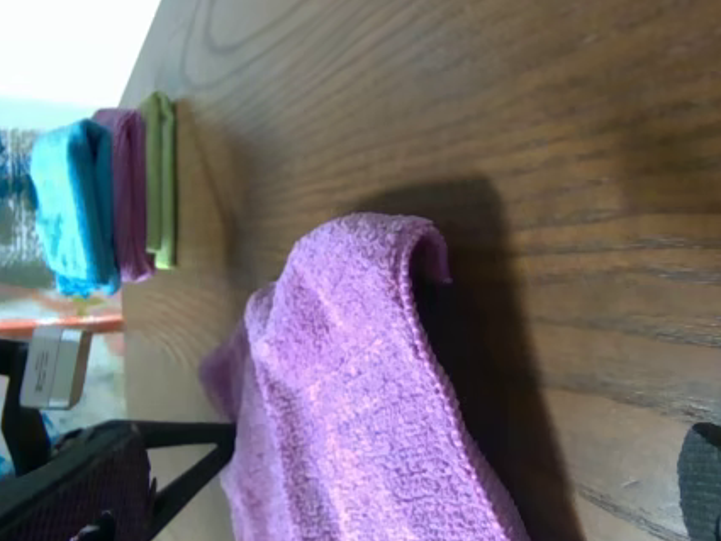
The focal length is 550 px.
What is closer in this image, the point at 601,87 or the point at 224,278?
the point at 601,87

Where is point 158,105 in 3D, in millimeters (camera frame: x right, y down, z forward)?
(-175, -144, 496)

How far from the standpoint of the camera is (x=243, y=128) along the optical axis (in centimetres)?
32.8

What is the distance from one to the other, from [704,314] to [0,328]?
4.027 feet

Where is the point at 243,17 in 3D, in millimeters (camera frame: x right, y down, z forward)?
(-66, -145, 319)

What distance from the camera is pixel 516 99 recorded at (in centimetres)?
13.2

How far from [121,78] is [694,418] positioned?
3.331ft

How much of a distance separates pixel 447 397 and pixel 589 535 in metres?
0.044

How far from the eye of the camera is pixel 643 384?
10.5 centimetres

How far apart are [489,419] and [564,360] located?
1.30 inches

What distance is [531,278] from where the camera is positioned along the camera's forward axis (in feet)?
0.427

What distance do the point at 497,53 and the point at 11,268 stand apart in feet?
3.815

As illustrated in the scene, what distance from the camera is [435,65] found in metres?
0.161

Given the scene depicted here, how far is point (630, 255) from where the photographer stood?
106mm

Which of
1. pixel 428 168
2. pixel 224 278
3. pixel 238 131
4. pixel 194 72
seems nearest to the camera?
pixel 428 168

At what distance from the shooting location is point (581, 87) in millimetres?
115

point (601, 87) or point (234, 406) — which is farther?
point (234, 406)

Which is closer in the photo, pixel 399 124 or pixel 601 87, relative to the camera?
pixel 601 87

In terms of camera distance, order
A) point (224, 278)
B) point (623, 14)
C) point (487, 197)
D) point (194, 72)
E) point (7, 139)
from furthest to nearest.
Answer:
1. point (7, 139)
2. point (194, 72)
3. point (224, 278)
4. point (487, 197)
5. point (623, 14)

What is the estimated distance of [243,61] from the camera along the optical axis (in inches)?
12.71

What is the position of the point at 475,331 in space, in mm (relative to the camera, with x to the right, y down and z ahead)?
(32, 17, 150)

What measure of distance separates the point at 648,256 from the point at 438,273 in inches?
2.55

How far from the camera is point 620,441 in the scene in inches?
4.34
